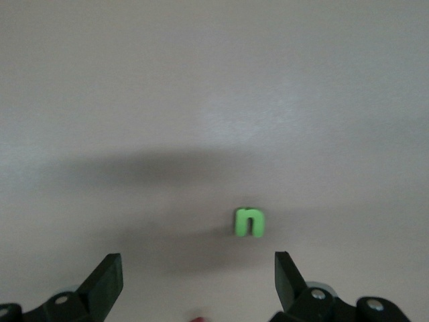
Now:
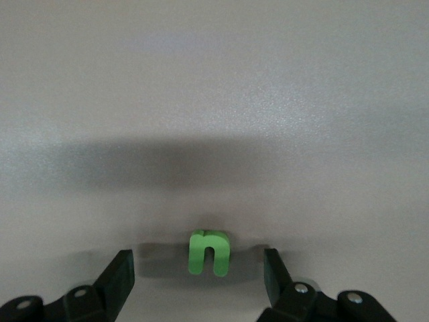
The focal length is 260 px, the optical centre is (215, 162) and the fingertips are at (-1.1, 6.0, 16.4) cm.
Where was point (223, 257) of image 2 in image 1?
[260, 224]
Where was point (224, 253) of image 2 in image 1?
[261, 221]
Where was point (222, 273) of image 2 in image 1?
[259, 234]
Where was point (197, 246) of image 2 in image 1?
[241, 216]
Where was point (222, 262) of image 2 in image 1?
[259, 227]
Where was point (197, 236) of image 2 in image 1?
[242, 210]
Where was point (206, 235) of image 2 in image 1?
[247, 209]
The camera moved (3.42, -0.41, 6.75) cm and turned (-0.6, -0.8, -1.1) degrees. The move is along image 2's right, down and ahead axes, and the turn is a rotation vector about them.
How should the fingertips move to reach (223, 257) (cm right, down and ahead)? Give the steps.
Same point in image 1: (260, 224)
Lens distortion: small
With the camera's turn undone = (260, 224) rotated by (0.6, 0.8, 1.1) degrees = (262, 222)
Disparity in x = 262 − 223 = 39 px
Pixels from centre = 262 − 215 = 47 px
Depth = (focal length × move right − pixels from centre × move ahead) ÷ disparity = (260 × 3.42 − 47 × 6.75) ÷ 39 = (889.2 − 317.25) ÷ 39 = 571.95 ÷ 39 = 14.7 cm
Right of the camera = (x − centre x) × depth ÷ focal length = (223 − 215) × 14.7 ÷ 260 = 0.5 cm
Down from the camera = (y − centre y) × depth ÷ focal length = (257 − 162) × 14.7 ÷ 260 = 5.4 cm
Offset = (right, down, depth) − fingertips = (0.5, 5.4, 14.7) − (-1.1, 6.0, 16.4) = (1.6, -0.6, -1.7) cm
If I closed now, would that point be between the fingertips? yes
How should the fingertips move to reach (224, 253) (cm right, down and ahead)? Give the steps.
Same point in image 1: (261, 221)
Lens distortion: small
With the camera's turn undone = (261, 221) rotated by (0.6, 0.8, 1.1) degrees = (264, 219)
Disparity in x = 264 − 224 = 40 px
Pixels from centre = 264 − 215 = 49 px
Depth = (focal length × move right − pixels from centre × move ahead) ÷ disparity = (260 × 3.42 − 49 × 6.75) ÷ 40 = (889.2 − 330.75) ÷ 40 = 558.45 ÷ 40 = 14.0 cm
Right of the camera = (x − centre x) × depth ÷ focal length = (224 − 215) × 14.0 ÷ 260 = 0.5 cm
Down from the camera = (y − centre y) × depth ÷ focal length = (253 − 162) × 14.0 ÷ 260 = 4.9 cm
Offset = (right, down, depth) − fingertips = (0.5, 4.9, 14.0) − (-1.1, 6.0, 16.4) = (1.6, -1.1, -2.4) cm
If I closed now, would that point be between the fingertips? maybe
